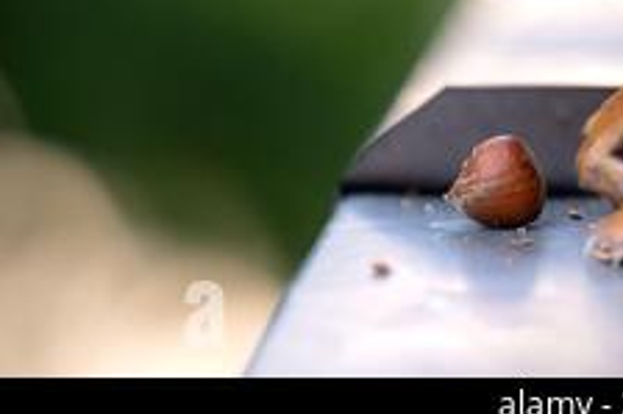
Q: To grasp the hazelnut at (x=499, y=184), what opening width is needed in cm?
A: 1.7 centimeters
Q: What's the depth of the hazelnut at (x=499, y=184) in this frame in cm?
A: 55.8 centimeters
